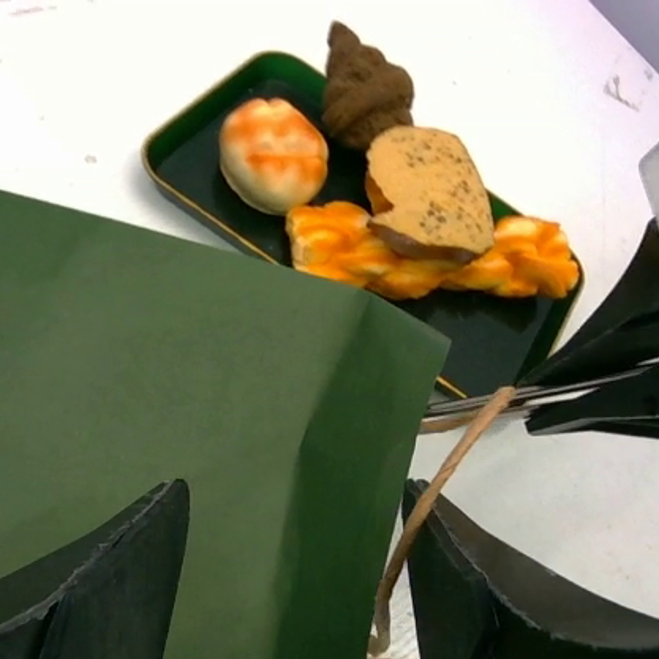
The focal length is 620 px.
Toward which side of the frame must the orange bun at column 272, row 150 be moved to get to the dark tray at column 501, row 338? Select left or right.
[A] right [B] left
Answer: [A] right
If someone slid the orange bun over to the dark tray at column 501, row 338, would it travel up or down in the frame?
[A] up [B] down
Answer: [B] down
